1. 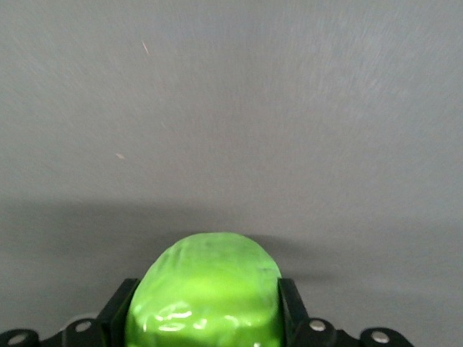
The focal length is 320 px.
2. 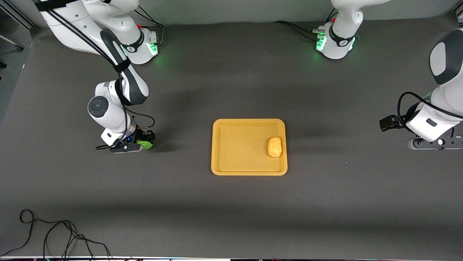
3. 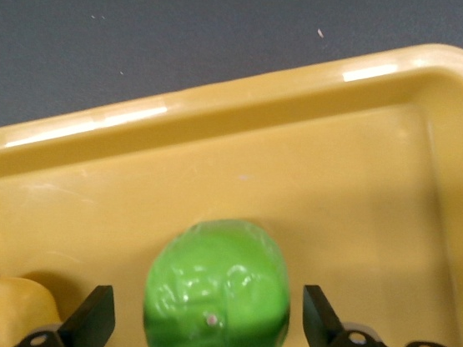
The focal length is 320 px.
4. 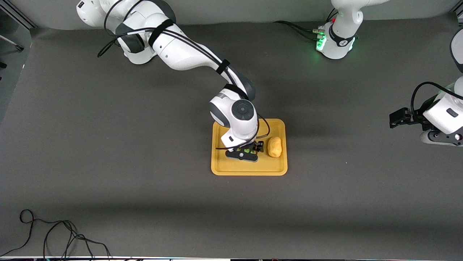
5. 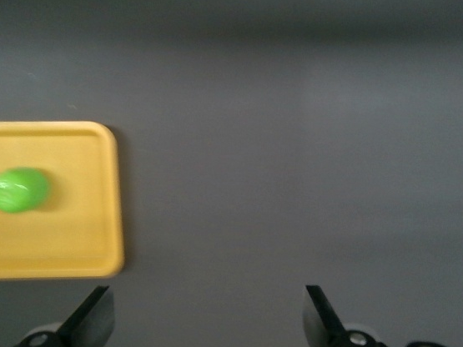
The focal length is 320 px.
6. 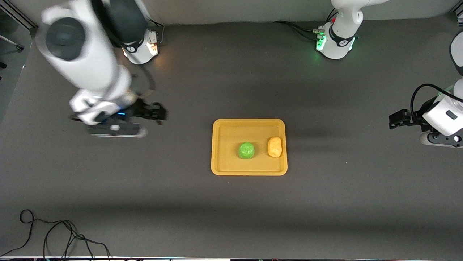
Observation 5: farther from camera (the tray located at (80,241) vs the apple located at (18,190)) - the tray
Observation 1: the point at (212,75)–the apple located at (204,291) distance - 12 centimeters
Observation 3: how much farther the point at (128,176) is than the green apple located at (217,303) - 7 centimeters
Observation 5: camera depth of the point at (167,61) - 53 centimeters
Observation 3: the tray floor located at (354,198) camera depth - 19 centimeters
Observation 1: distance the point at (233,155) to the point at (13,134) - 13 centimeters
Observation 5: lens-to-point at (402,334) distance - 63 centimeters
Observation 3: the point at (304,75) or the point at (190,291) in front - the point at (190,291)
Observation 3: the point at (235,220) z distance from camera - 19 centimeters
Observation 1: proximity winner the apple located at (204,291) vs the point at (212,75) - the apple located at (204,291)
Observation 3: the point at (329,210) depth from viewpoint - 19 centimeters
